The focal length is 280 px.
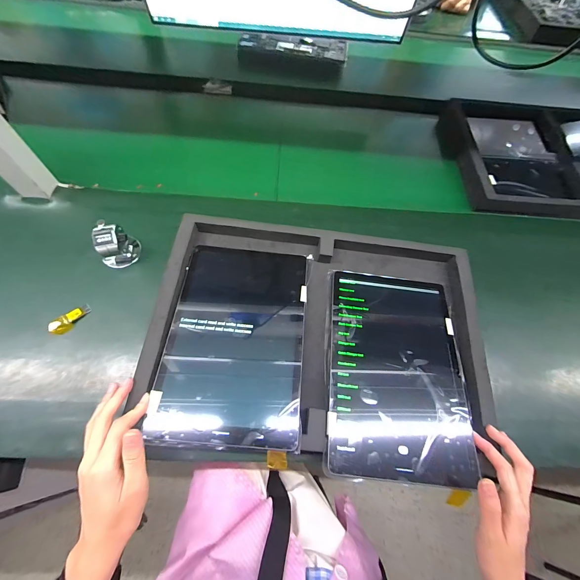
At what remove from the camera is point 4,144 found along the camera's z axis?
1.224ft

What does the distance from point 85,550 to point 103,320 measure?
249mm

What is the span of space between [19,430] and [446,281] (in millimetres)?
593

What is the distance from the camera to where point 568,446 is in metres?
0.378

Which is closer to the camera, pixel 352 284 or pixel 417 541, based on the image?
pixel 352 284

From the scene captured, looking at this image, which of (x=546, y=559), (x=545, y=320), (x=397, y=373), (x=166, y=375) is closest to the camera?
(x=166, y=375)

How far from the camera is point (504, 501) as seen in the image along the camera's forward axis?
294 millimetres

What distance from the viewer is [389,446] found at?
0.320 meters

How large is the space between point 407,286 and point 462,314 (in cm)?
8.3

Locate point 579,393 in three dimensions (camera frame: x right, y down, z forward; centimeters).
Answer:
(41.3, 14.9, 40.7)

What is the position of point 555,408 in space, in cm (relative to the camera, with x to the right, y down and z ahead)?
(37.0, 16.5, 39.7)

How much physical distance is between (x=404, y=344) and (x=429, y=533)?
86.1cm

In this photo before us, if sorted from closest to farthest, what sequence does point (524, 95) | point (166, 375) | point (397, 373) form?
point (166, 375)
point (397, 373)
point (524, 95)

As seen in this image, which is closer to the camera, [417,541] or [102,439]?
[102,439]

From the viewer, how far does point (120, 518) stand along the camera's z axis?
0.843 feet

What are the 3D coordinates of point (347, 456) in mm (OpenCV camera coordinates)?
(62, 182, 312)

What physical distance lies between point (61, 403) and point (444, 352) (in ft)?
1.617

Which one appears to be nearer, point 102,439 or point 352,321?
point 102,439

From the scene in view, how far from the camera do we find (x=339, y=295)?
413mm

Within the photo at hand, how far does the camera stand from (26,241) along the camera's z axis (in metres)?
0.436

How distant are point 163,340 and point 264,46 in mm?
723

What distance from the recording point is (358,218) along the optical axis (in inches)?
18.63

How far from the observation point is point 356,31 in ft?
1.886
